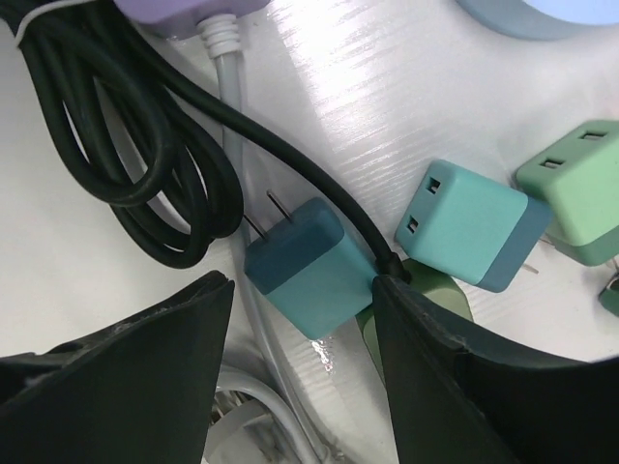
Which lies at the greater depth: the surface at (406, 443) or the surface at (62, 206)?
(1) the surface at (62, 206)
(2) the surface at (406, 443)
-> 1
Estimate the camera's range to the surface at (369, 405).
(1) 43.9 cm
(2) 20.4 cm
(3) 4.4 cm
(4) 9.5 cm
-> 2
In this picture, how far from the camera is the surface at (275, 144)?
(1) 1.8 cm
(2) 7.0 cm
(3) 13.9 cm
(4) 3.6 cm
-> 3
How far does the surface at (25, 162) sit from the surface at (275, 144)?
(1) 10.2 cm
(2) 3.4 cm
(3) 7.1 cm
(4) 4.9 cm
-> 1
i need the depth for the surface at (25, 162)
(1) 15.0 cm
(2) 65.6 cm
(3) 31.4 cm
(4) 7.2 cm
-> 1
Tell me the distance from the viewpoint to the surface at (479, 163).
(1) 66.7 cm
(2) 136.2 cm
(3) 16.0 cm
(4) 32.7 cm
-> 3
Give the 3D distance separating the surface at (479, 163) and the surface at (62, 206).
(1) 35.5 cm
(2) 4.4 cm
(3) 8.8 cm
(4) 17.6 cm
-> 4
